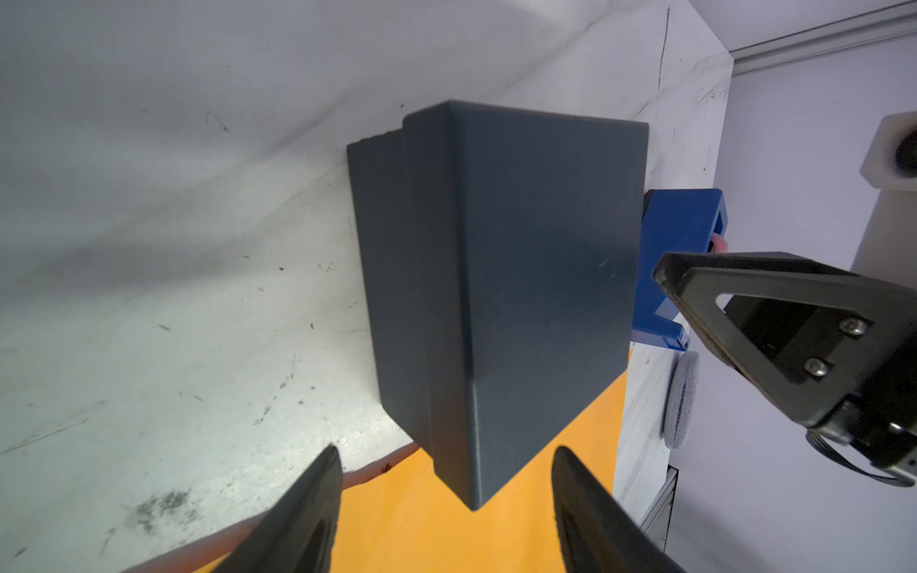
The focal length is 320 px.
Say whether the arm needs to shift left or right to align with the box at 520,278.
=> From what I can see, right.
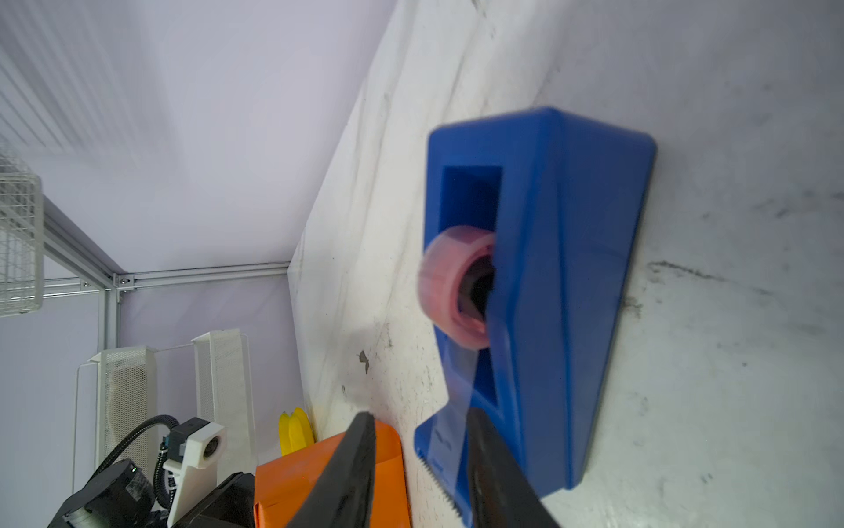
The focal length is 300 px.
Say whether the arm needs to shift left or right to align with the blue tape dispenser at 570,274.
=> From what I can see, right.
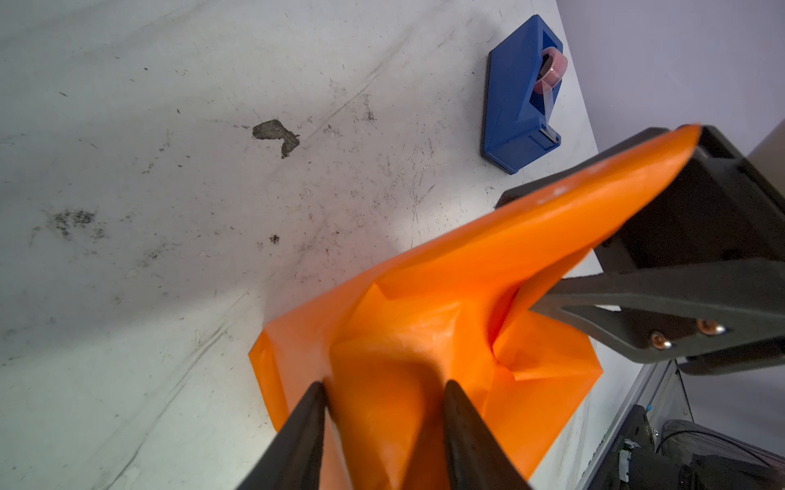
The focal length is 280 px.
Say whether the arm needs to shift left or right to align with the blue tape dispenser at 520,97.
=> From what I can see, right.
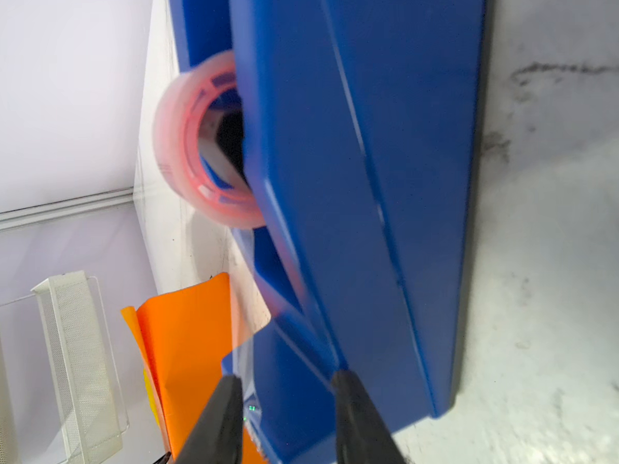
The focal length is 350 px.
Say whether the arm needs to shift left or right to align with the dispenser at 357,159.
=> From what I can see, right.
